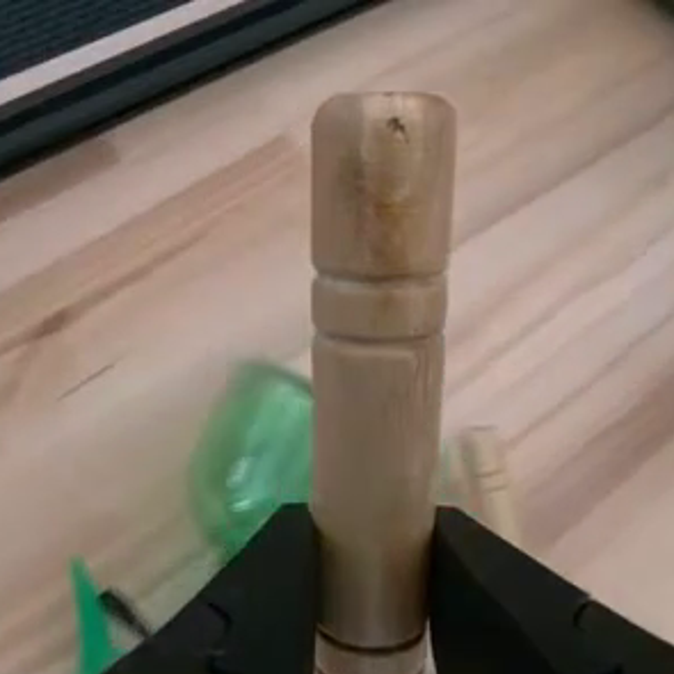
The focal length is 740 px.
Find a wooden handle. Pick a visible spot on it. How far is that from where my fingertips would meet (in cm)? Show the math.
Where the fingertips would meet: at (373, 547), depth ≈ 11.0 cm
Wooden handle: at (382, 133), depth ≈ 8.0 cm
Forward = object depth − fingertip depth = 8.0 − 11.0 = -3.0 cm
Right of the fingertips ≈ -0.2 cm
Down from the fingertips ≈ -5.0 cm
Straight-line distance = √(forward² + right² + down²) = √((-3.0)² + (-0.2)² + (-5.0)²) = 5.8 cm
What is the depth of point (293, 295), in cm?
34.1
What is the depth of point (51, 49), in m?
0.349
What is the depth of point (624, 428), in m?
0.378
